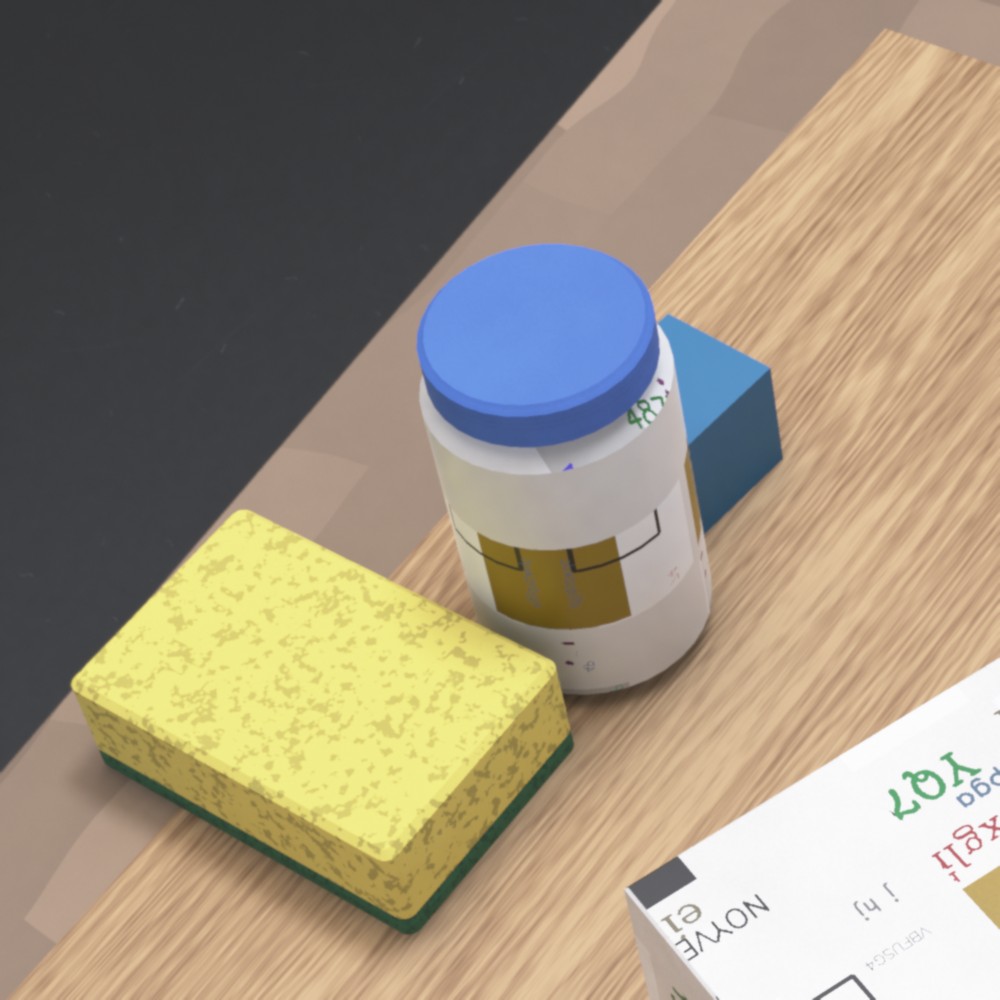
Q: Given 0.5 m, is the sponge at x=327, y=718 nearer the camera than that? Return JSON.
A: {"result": false}
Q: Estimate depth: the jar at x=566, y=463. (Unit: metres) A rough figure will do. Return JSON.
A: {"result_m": 0.7}
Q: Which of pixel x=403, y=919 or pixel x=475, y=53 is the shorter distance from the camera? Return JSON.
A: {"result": "pixel x=403, y=919"}
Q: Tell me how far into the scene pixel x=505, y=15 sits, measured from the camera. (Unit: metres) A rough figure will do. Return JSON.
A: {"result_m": 2.3}
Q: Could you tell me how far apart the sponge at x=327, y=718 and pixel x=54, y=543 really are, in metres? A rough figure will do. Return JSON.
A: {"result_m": 1.3}
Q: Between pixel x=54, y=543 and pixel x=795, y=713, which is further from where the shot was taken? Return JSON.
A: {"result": "pixel x=54, y=543"}
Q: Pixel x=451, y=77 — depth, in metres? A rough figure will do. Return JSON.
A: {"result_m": 2.3}
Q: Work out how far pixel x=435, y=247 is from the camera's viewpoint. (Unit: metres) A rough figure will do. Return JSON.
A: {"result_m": 2.1}
